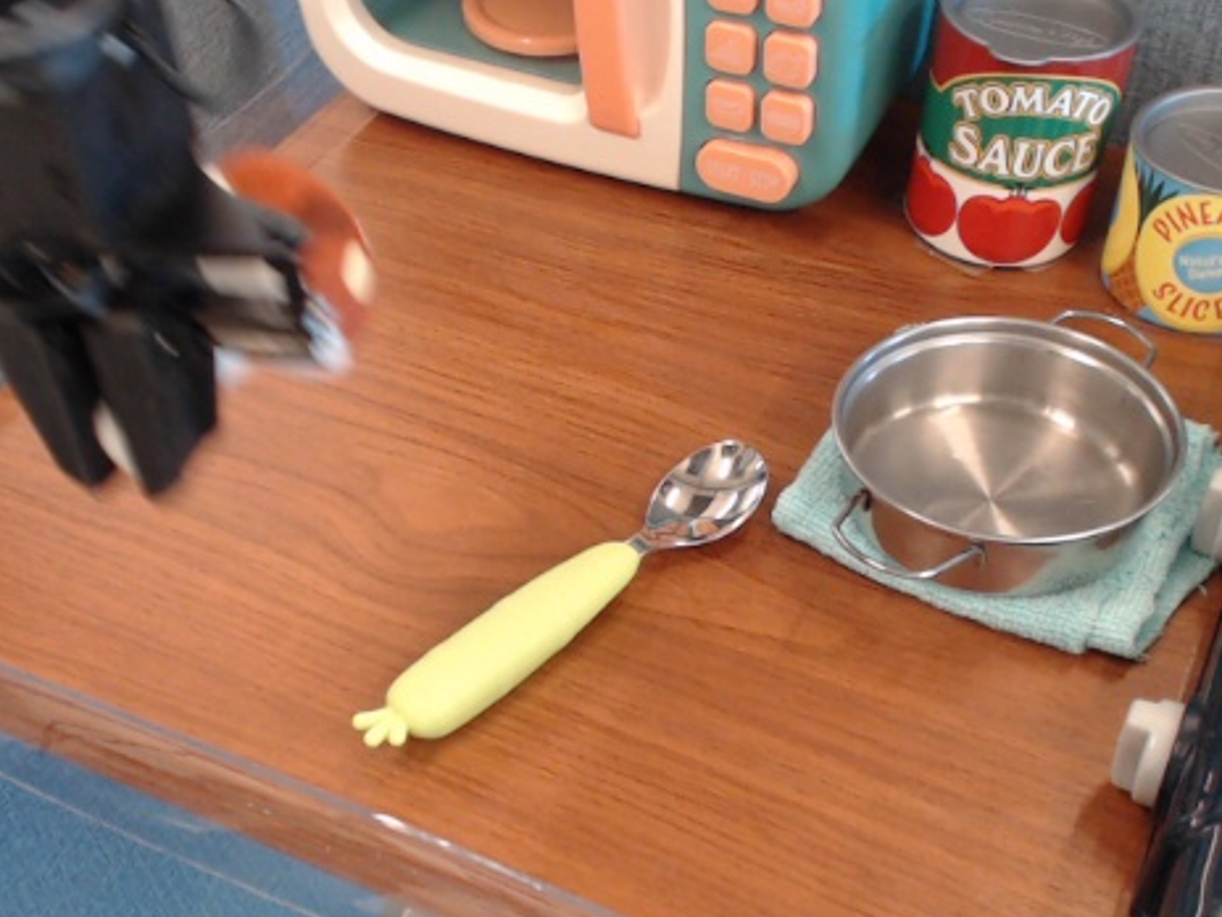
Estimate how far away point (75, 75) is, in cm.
30.3
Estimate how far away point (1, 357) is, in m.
0.35
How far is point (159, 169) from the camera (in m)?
0.34
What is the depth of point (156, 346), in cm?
33.6
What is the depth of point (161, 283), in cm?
33.7
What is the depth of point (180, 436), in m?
0.35
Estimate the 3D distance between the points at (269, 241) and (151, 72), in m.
0.04
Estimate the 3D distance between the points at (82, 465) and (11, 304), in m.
0.04
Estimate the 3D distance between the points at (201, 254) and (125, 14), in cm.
4.9
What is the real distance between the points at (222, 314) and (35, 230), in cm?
4.0
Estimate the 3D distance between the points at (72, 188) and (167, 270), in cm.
2.9
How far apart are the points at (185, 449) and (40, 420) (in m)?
0.03
